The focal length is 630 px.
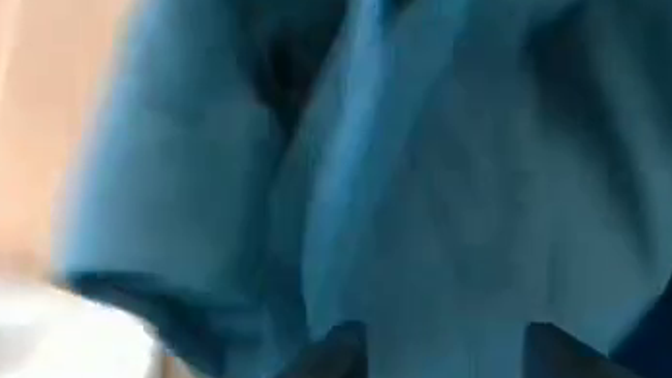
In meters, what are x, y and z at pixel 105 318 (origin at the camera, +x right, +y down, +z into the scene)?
(-0.094, 0.054, 0.262)

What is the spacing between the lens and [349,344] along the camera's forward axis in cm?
9.1

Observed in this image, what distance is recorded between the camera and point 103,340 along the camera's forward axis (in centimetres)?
25.5

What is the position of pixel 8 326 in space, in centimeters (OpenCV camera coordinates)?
(-12.9, 5.5, 25.5)

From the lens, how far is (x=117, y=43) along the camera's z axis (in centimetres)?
27.9

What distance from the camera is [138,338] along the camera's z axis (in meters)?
0.26

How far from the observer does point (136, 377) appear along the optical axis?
0.820 ft

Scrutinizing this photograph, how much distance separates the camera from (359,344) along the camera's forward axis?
3.61 inches

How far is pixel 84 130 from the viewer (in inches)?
10.91

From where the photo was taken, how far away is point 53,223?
0.28 meters

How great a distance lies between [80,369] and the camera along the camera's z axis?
9.75 inches
